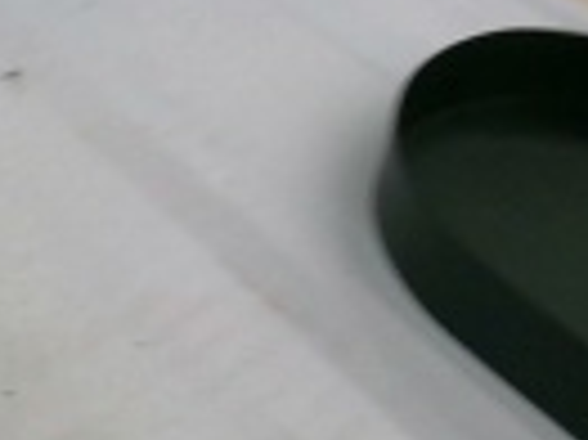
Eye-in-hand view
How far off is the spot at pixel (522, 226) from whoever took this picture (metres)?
0.328
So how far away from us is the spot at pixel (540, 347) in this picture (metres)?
0.259
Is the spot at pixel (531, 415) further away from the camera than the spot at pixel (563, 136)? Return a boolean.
False
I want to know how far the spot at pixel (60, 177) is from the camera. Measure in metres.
0.305
